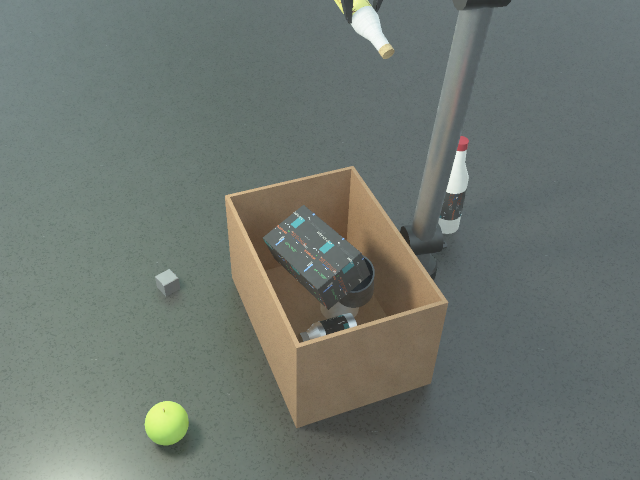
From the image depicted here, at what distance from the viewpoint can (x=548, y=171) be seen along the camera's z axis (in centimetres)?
177.9

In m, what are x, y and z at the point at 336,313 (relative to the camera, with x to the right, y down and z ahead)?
(0.032, 0.141, 1.395)

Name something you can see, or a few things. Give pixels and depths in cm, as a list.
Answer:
- box (317,256): 123.3 cm
- bottle (455,191): 152.4 cm

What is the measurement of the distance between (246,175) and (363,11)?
46.5cm

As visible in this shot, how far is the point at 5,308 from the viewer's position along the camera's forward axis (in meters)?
1.423

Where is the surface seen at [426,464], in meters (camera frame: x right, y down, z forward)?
(0.176, 0.370, 1.199)

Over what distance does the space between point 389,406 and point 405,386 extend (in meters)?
0.045

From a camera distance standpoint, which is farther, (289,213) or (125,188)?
(125,188)

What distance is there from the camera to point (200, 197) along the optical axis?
167.9 centimetres

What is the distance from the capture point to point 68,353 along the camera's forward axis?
134.7 cm

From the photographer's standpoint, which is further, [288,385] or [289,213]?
[289,213]

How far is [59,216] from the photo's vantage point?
63.81 inches

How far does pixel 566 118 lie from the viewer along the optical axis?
1949mm

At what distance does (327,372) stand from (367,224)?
34.8 centimetres

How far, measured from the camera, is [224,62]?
212.2cm

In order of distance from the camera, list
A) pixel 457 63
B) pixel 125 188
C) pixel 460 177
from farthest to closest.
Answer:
pixel 125 188 → pixel 460 177 → pixel 457 63

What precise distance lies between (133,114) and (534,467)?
4.319 ft

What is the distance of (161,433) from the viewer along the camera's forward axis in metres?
1.172
